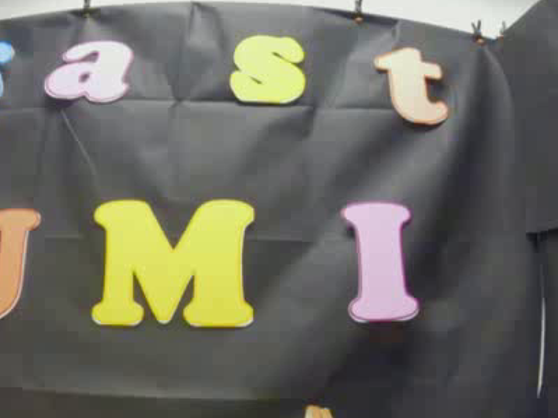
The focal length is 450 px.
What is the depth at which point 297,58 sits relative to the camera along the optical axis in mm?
1086

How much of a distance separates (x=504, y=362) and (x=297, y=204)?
0.617 metres

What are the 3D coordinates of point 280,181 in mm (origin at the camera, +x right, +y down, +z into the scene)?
(3, -71, 981)

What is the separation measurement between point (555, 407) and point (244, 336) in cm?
71.2

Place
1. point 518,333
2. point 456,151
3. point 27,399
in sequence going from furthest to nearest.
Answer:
point 456,151, point 518,333, point 27,399

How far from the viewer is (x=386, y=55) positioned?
112.3 cm

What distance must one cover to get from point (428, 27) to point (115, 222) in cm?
105.5

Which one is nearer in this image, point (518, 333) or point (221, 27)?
point (518, 333)

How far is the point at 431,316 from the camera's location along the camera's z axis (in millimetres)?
912

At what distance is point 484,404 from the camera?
836 millimetres

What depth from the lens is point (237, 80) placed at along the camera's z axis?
1.045 meters

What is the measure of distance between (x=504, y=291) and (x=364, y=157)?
0.473m

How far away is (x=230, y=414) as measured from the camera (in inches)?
31.53

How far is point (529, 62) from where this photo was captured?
1.014 metres

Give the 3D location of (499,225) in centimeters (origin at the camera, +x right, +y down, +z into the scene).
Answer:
(51.9, 2.3, 97.8)

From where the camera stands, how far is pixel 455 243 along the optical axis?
976 millimetres

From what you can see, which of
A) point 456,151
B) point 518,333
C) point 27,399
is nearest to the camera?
point 27,399

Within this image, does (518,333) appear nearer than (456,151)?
Yes

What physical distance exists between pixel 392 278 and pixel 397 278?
0.042 feet

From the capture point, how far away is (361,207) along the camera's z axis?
97.0 cm

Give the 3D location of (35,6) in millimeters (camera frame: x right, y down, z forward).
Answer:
(-696, -747, 1066)

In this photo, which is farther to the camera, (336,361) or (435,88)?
(435,88)

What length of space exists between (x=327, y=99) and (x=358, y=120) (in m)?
0.096
